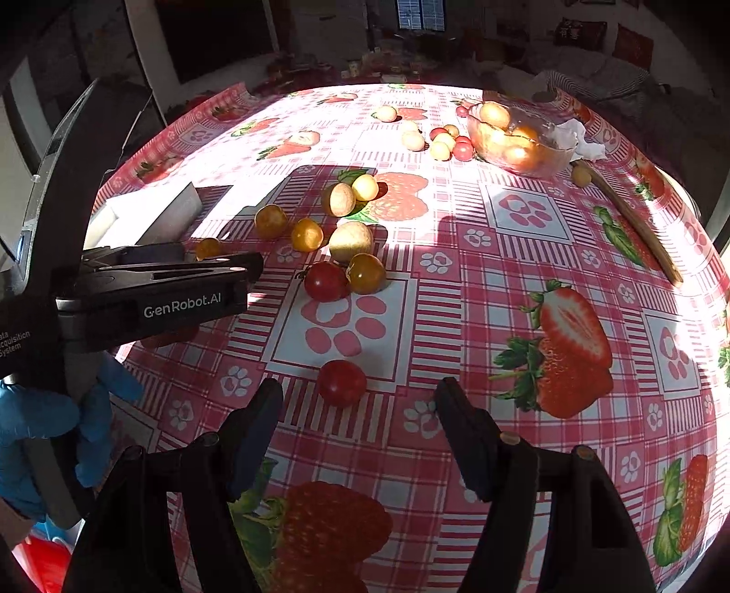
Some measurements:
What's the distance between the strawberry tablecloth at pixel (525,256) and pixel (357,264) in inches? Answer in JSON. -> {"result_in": 4.5}
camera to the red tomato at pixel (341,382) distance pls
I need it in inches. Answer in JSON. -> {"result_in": 4.4}
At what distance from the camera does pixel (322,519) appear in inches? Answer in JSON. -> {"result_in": 3.5}
